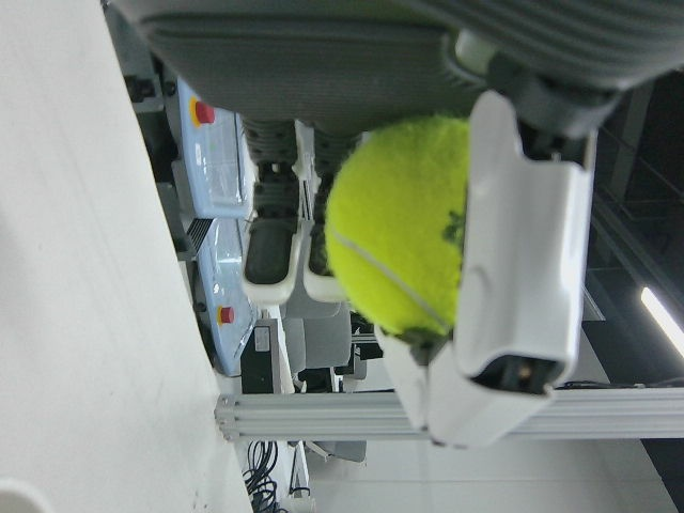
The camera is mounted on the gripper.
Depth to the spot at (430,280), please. Roughly 110 mm.
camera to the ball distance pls The depth is 111 mm.
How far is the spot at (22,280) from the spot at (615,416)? They're about 638 mm apart.
